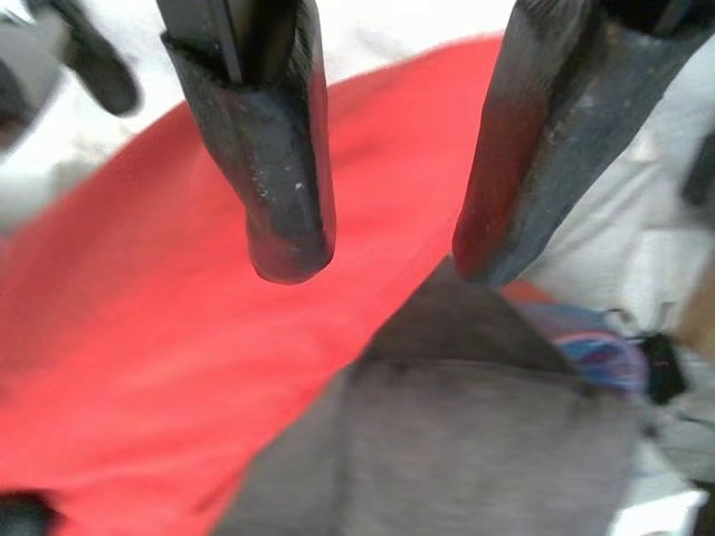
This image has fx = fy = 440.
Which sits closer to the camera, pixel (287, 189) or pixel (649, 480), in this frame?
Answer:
Pixel (287, 189)
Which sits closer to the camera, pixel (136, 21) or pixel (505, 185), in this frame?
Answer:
Pixel (505, 185)
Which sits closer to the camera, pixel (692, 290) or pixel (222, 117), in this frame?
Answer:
Pixel (222, 117)
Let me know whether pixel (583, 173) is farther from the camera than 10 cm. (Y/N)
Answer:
N
